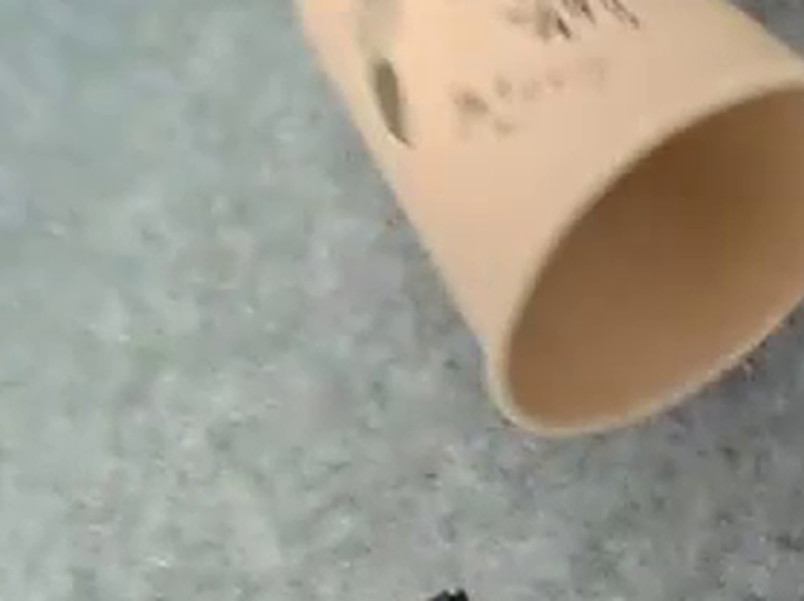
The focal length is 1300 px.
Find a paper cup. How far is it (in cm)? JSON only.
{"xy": [594, 111], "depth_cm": 18.0}
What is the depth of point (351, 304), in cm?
27.4
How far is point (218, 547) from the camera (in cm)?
28.0
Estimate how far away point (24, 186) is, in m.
0.312
